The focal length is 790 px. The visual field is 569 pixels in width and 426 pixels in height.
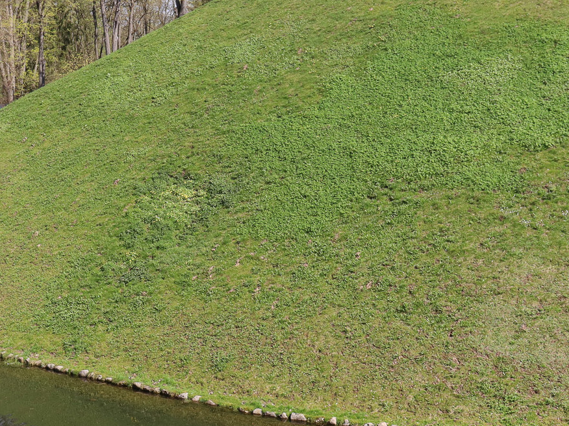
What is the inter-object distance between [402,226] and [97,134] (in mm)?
13446

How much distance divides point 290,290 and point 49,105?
17860 millimetres

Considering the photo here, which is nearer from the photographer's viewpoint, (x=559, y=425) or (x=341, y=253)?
(x=559, y=425)

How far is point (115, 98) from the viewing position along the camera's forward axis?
30.7 m

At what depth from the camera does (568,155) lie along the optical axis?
20.8 m

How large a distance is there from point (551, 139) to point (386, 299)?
6.88 meters

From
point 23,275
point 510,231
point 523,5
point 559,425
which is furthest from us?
point 523,5

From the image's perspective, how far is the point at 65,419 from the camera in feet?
54.2

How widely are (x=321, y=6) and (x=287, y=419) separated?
19.7 m

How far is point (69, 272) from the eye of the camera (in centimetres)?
2222

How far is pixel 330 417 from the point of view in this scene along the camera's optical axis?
52.4 feet

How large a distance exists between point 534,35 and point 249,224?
1140 centimetres

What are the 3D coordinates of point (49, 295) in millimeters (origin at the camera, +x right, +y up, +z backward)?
(-6494, -2272, -21730)

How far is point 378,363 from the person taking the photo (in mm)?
16923

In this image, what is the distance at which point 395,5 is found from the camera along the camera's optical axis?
29633 mm

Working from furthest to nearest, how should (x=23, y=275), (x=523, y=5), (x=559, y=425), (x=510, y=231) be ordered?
(x=523, y=5) > (x=23, y=275) > (x=510, y=231) > (x=559, y=425)

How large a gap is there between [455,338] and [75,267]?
1084cm

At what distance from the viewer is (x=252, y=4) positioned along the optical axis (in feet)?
112

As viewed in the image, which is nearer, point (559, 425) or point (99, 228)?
point (559, 425)

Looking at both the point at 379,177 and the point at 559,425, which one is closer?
the point at 559,425

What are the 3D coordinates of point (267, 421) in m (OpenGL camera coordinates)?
(-0.37, -4.08, -16.22)

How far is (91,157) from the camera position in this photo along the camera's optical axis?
27278mm

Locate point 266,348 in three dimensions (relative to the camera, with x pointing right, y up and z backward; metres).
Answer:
(-0.43, -2.95, -17.92)
